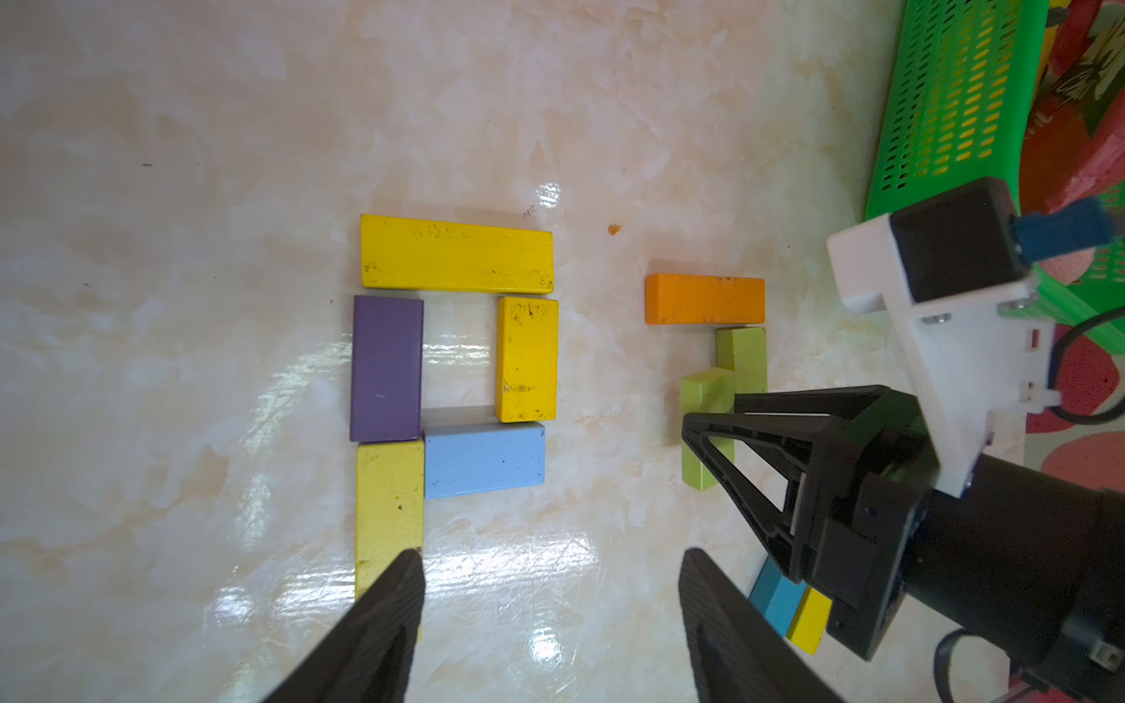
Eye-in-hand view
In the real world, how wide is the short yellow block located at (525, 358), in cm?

The short yellow block located at (525, 358) measures 3.2cm across.

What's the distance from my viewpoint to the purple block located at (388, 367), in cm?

In camera coordinates, the purple block located at (388, 367) has a depth of 17.5cm.

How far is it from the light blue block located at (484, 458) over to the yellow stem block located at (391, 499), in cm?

The yellow stem block located at (391, 499) lies at a distance from the light blue block located at (484, 458) of about 4.4cm.

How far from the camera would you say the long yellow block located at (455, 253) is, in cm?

In this image, the depth of the long yellow block located at (455, 253) is roughly 18.5cm.

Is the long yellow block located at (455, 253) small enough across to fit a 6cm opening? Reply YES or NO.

YES.

